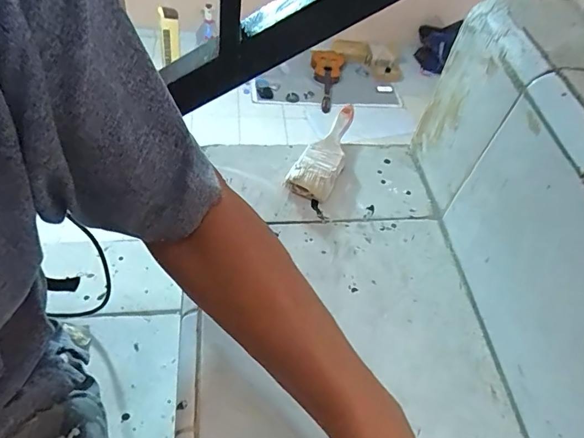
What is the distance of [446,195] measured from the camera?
1.592 ft

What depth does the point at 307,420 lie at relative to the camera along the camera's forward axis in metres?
0.351

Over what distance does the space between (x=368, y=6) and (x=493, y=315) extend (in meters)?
0.293

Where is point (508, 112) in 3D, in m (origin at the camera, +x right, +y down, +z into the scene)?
(0.191, -0.094, 0.386)

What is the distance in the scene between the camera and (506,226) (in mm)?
391

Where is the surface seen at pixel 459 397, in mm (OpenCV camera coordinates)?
(144, 153, 376)

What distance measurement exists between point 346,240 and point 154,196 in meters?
0.232

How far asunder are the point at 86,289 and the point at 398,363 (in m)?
0.445

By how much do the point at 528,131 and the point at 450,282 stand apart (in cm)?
16.2

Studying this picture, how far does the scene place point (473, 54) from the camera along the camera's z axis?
427mm

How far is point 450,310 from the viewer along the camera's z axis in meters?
0.424

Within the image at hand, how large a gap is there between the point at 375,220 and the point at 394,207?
0.031 m

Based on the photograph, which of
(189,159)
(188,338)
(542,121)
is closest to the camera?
(189,159)

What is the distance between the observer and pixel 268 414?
0.357 metres

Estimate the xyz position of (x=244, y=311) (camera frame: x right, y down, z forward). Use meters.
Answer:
(-0.035, 0.068, 0.321)

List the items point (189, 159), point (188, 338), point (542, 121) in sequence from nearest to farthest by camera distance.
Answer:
point (189, 159)
point (542, 121)
point (188, 338)

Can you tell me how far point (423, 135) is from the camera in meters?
0.529

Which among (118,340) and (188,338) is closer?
(188,338)

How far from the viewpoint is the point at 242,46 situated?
362 mm

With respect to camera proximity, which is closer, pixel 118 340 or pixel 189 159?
pixel 189 159

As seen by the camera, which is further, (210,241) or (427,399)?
(427,399)

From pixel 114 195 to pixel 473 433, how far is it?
0.335 meters

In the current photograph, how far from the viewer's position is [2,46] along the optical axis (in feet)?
0.602
